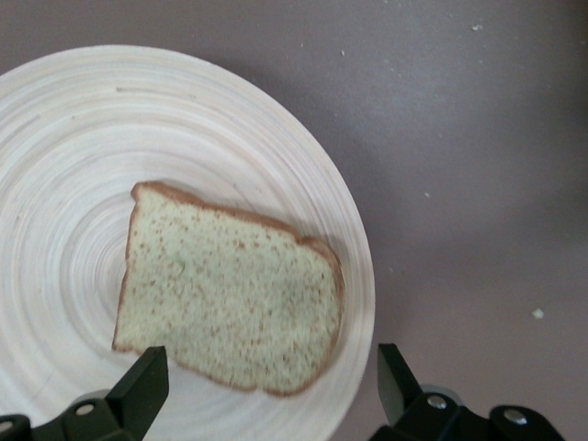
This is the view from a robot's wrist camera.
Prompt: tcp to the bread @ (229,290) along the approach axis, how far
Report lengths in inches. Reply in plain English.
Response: Depth-wise, along the approach, the bread @ (229,290) lies in front of the fingers by 1.7 in.

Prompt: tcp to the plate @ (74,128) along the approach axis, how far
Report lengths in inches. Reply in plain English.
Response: Depth-wise, along the approach, the plate @ (74,128) lies in front of the fingers by 2.2 in.

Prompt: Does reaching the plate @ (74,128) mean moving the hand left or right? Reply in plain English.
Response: Relative to the end effector, the plate @ (74,128) falls on the left.

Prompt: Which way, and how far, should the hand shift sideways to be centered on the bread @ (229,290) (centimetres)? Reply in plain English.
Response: Centering the tool tip on the bread @ (229,290) calls for a sideways translation of 2.7 cm to the left.

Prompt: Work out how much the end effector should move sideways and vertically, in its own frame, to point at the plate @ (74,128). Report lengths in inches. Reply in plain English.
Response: In the tool frame, pointing the fingers straight at the plate @ (74,128) calls for a shift of 4.6 in to the left and 4.3 in up.

